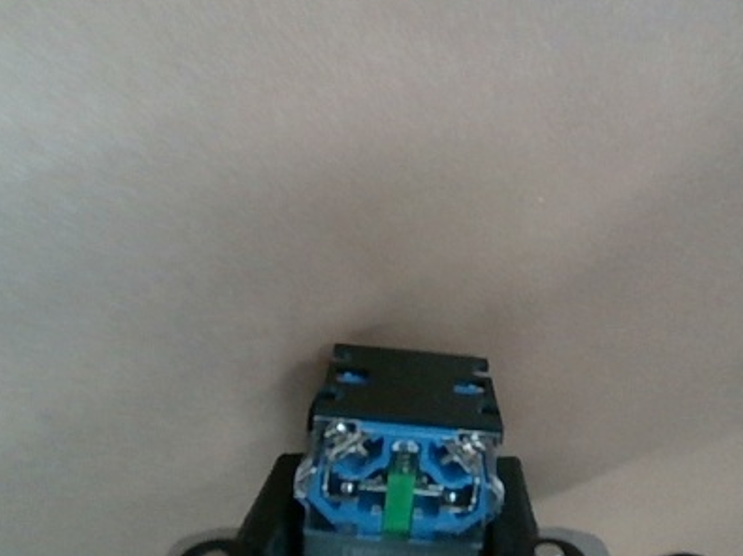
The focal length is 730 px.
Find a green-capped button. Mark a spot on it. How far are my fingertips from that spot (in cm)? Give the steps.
Where the fingertips would meet: at (400, 495), depth: about 16.4 cm
Green-capped button: at (399, 485), depth: about 12.8 cm
Ahead = object depth - fingertip depth = 12.8 - 16.4 = -3.6 cm
Right of the fingertips: about 0.2 cm
Down from the fingertips: about -1.6 cm
Total distance = sqrt(ahead^2 + right^2 + down^2) = sqrt((-3.6)^2 + 0.2^2 + (-1.6)^2) = 3.9 cm
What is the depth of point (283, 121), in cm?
14.2
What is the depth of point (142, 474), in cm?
15.8
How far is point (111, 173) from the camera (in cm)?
14.2
